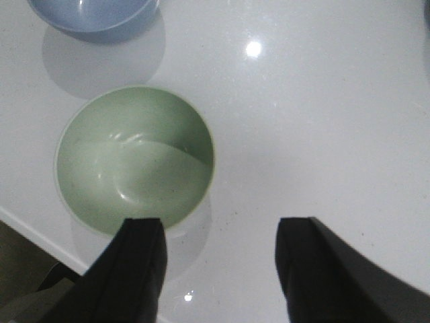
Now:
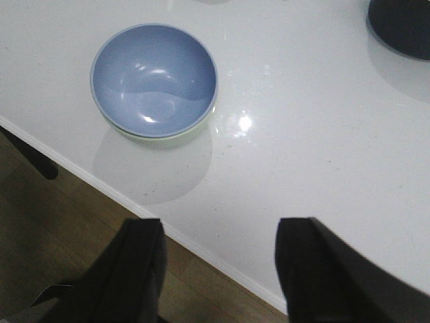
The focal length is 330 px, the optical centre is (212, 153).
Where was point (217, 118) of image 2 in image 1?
[219, 173]
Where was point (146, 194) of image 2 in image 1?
hidden
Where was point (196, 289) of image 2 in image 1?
hidden
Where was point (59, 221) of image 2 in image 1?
hidden
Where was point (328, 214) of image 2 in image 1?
hidden
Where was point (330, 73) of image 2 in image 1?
[369, 98]
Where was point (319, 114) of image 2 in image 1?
[353, 164]
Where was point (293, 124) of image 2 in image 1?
[319, 181]
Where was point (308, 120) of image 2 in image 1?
[337, 174]
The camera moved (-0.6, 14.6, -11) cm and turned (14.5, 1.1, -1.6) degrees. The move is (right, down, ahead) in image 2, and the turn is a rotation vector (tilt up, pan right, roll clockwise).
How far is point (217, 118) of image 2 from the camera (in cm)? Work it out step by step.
In image 1: (219, 173)
Lens distortion: small
Corrected for the turn = (219, 173) rotated by (-14.5, -1.1, 1.6) degrees = (211, 260)
Disparity in y = 260 - 118 = 142 px
Pixels from centre = 260 - 153 = 107 px
Depth = (focal length * move down - pixels from centre * move ahead) / disparity = (330 * 14.6 - 107 * (-11)) / 142 = (4818 - (-1177)) / 142 = 5995 / 142 = 42.2 cm
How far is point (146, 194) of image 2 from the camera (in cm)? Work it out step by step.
In image 1: hidden, so can't triangulate
Depth: about 37.4 cm
